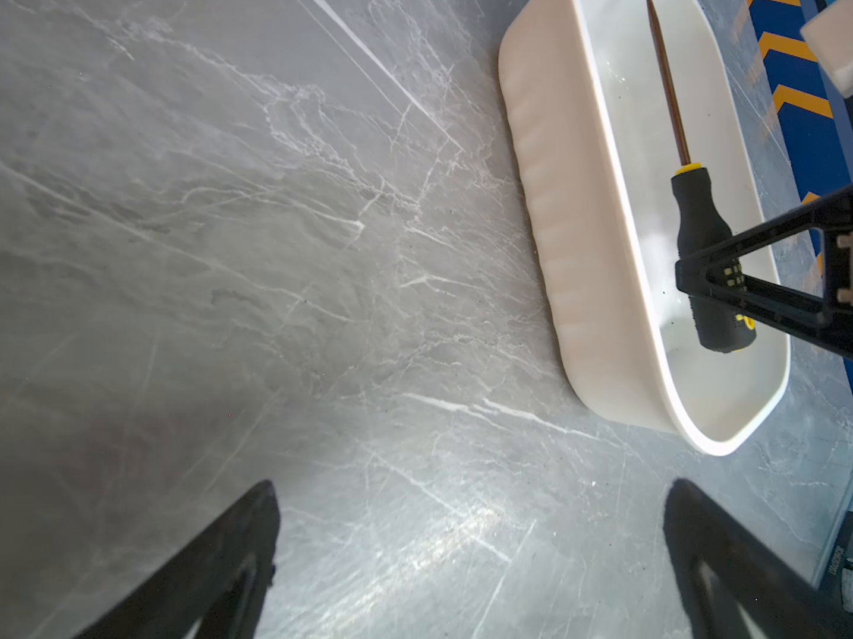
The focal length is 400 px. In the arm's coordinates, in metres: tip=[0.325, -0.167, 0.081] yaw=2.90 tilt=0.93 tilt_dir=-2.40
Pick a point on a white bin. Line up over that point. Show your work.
White bin: at (549, 204)
Spot straight below the gripper: (374, 464)
Error right in the image ~ 0.074 m
Error up in the image ~ 0.109 m
Image right, in the arm's axes = (cos(yaw), sin(yaw)) = (cos(2.90), sin(2.90)) = (-0.971, 0.239)
Image up, in the arm's axes = (-sin(yaw), cos(yaw)) = (-0.239, -0.971)
Move = error right * image right + error up * image up = 0.074 * (-0.971, 0.239) + 0.109 * (-0.239, -0.971) = (-0.098, -0.088) m
Goal = tip + move = (0.325, -0.167) + (-0.098, -0.088) = (0.227, -0.255) m
Length of the move = sqrt((-0.098)**2 + (-0.088)**2) = 0.132 m
Already lined up (within 0.02 m)? 0.132 >= 0.02, so no
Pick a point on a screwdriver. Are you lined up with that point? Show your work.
Screwdriver: at (698, 217)
Spot straight below the gripper: (374, 464)
Error right in the image ~ 0.151 m
Error up in the image ~ 0.110 m
Image right, in the arm's axes = (cos(yaw), sin(yaw)) = (cos(2.90), sin(2.90)) = (-0.971, 0.239)
Image up, in the arm's axes = (-sin(yaw), cos(yaw)) = (-0.239, -0.971)
Move = error right * image right + error up * image up = 0.151 * (-0.971, 0.239) + 0.110 * (-0.239, -0.971) = (-0.173, -0.071) m
Goal = tip + move = (0.325, -0.167) + (-0.173, -0.071) = (0.152, -0.238) m
Length of the move = sqrt((-0.173)**2 + (-0.071)**2) = 0.187 m
Lined up (within 0.02 m)? 0.187 >= 0.02, so no
